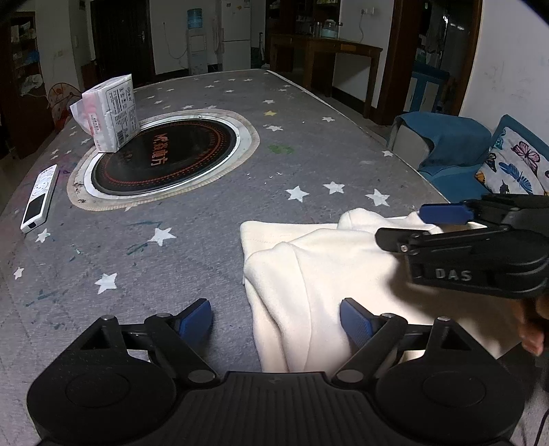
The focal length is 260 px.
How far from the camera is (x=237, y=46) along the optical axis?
3221mm

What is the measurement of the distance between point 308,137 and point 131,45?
455.5 cm

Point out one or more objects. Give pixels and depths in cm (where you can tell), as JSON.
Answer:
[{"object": "butterfly cushion", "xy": [522, 168]}, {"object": "white remote", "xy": [39, 197]}, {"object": "round black hob", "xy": [165, 161], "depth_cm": 31.6}, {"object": "table", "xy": [192, 240], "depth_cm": 21.5}, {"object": "blue sofa", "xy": [447, 155], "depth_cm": 90.2}, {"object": "white packet", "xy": [110, 113], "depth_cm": 29.9}]

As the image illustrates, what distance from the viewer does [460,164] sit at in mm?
971

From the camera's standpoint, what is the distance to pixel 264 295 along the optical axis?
155 mm

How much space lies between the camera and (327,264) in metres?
0.170

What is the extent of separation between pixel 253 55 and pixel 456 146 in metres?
3.950

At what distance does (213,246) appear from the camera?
0.211 m

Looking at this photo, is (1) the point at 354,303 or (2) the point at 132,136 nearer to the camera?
(1) the point at 354,303

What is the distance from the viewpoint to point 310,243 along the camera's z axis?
18.0cm

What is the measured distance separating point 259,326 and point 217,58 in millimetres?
4673

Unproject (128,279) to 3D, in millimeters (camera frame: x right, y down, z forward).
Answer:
(-122, 32, 184)

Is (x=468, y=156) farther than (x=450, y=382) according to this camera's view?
Yes

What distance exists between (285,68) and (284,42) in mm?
1722

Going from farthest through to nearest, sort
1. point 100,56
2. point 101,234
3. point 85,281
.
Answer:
point 100,56 > point 101,234 > point 85,281

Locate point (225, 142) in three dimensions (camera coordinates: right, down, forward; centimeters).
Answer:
(-7.3, -14.4, 34.7)

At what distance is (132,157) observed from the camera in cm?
32.9

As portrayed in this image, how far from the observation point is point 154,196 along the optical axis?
0.852 feet
